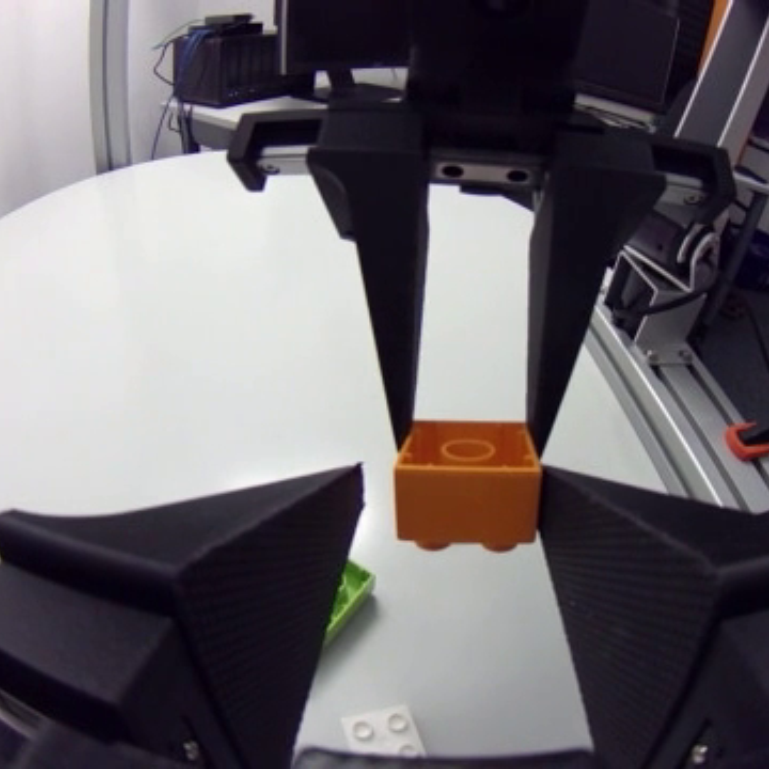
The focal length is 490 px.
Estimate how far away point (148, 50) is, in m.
1.016
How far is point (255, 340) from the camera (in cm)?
38.4
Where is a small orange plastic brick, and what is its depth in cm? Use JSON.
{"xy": [468, 468], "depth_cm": 10.2}
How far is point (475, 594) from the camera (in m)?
0.244
